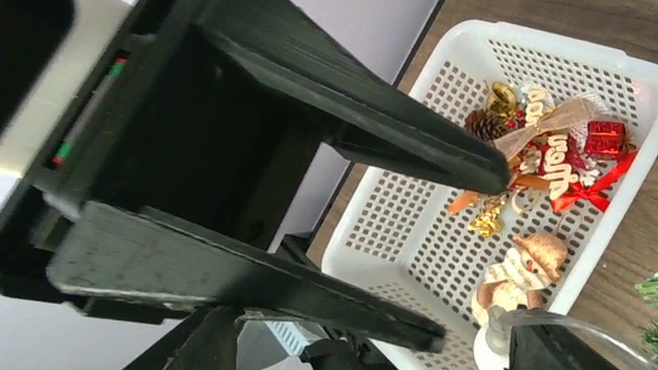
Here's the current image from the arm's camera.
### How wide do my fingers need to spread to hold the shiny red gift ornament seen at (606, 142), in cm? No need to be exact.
Approximately 3 cm.

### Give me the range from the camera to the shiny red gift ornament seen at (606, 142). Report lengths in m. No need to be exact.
Approximately 0.46 m.

